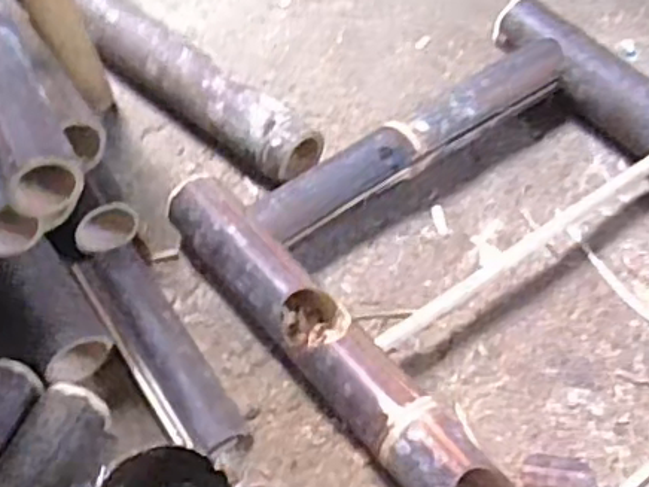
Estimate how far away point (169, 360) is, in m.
0.79
